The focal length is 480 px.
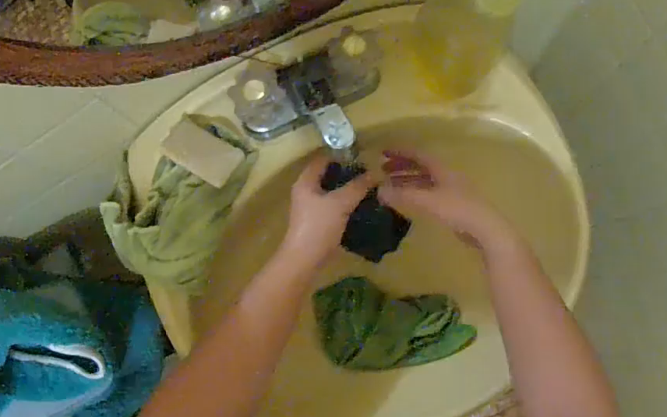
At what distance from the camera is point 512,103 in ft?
1.641

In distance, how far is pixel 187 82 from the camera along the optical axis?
1.533 feet

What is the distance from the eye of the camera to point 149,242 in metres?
0.422

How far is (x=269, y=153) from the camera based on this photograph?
19.44 inches

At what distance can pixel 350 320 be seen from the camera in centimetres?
54.7

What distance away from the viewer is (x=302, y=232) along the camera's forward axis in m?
0.431

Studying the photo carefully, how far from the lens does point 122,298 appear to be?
61.5 cm

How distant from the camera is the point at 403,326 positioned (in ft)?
1.739
